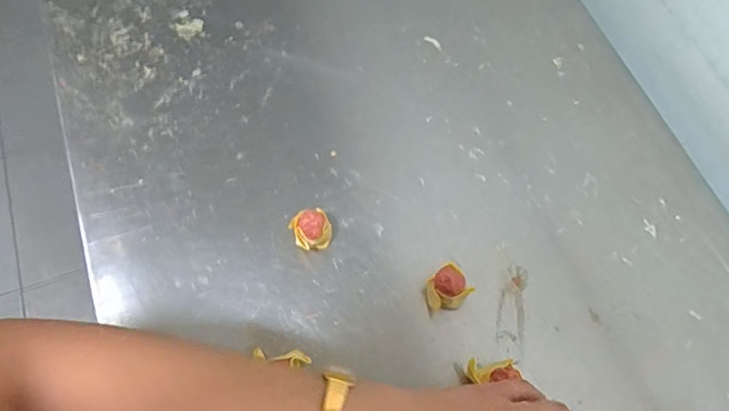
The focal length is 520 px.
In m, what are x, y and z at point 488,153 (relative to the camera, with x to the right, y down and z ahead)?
(0.129, -0.054, 0.538)

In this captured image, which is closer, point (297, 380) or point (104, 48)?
point (297, 380)

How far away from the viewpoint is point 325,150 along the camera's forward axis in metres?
0.531

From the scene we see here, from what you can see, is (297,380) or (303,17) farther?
(303,17)

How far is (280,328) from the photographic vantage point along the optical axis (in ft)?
1.522

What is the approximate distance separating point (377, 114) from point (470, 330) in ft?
0.787

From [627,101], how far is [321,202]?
0.354 m

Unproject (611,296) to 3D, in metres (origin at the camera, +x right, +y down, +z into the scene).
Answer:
(0.231, 0.085, 0.482)

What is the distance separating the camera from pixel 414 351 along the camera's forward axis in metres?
0.456

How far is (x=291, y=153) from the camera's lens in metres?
0.528

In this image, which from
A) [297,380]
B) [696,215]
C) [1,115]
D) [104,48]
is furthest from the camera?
[1,115]

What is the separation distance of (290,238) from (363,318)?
10.2 cm

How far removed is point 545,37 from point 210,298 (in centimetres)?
46.4

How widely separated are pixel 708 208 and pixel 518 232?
0.199 meters

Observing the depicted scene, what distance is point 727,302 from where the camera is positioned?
0.478 m

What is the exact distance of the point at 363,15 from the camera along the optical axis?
1.946ft

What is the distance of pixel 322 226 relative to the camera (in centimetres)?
46.7

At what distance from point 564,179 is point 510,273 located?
0.386 ft

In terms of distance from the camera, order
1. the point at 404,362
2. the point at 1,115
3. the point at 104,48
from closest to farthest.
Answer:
the point at 404,362, the point at 104,48, the point at 1,115

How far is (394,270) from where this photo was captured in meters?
0.486

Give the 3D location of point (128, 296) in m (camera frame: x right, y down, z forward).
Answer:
(-0.213, 0.082, 0.464)

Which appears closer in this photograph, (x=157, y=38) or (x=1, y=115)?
(x=157, y=38)

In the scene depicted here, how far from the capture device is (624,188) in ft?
1.722
